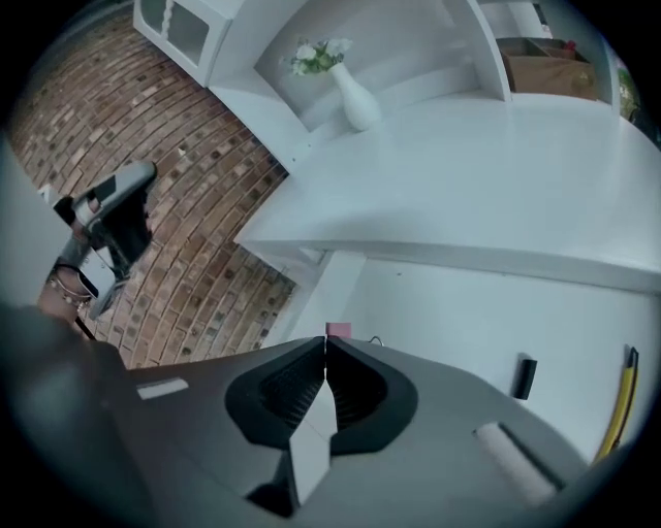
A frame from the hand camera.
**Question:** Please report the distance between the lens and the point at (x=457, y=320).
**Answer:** Roughly 144 mm.

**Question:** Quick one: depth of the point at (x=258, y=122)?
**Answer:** 451 mm from the camera.

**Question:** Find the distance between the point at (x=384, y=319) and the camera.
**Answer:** The depth is 199 mm.

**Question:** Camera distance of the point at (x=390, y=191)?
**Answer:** Roughly 142 mm from the viewpoint.

